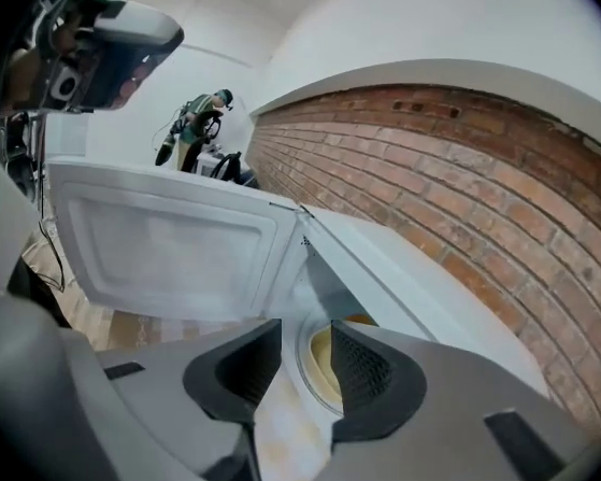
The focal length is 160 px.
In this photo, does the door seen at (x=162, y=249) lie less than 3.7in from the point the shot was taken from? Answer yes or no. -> No
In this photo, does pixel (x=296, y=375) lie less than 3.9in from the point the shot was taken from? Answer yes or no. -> No
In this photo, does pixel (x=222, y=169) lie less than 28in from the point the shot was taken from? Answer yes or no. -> No
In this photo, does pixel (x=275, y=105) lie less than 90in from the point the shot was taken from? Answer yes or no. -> Yes
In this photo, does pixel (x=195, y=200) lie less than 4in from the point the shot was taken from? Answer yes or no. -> No
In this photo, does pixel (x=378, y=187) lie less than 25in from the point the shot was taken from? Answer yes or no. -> Yes
